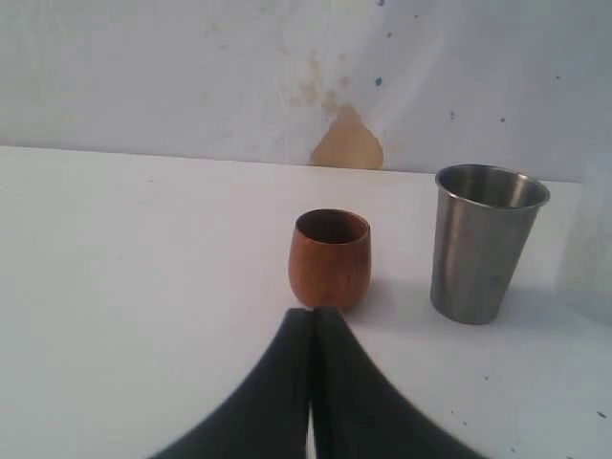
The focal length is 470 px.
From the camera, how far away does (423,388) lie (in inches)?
13.33

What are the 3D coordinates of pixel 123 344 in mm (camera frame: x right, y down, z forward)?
(-141, 106, 370)

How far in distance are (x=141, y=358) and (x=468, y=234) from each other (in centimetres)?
26.4

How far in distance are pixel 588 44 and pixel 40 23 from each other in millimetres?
728

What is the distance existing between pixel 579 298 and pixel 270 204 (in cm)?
35.2

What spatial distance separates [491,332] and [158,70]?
1.780ft

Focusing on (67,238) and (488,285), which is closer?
(488,285)

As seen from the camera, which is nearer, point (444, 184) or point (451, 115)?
point (444, 184)

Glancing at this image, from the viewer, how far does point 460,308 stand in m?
0.396

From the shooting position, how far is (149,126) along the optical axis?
0.710 meters

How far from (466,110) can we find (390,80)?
0.380 ft

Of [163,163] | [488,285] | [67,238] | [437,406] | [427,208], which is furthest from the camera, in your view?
[163,163]

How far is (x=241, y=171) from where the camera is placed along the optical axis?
0.697 metres

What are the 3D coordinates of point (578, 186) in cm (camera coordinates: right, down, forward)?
(40.0, -3.2, 69.4)

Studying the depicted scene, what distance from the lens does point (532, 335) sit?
396 millimetres

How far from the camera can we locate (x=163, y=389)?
332 mm

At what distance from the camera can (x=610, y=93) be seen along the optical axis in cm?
64.1

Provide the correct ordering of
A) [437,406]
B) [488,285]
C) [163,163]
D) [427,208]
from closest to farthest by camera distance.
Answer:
1. [437,406]
2. [488,285]
3. [427,208]
4. [163,163]

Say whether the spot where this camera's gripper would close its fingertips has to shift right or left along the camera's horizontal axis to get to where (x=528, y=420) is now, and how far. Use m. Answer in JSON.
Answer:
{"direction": "right", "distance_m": 0.148}

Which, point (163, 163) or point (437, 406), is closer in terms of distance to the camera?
point (437, 406)

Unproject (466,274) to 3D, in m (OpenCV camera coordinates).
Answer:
(0.129, 0.053, 0.376)

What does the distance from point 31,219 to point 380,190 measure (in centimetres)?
43.3

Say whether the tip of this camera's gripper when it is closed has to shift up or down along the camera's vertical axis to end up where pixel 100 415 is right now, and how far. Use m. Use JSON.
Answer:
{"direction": "down", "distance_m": 0.103}

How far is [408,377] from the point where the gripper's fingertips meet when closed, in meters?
0.257

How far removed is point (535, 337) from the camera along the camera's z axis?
15.50 inches

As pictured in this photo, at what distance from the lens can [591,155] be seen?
68.5 centimetres

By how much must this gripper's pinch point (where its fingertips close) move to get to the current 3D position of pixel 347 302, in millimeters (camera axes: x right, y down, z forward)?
(35, 48, 278)
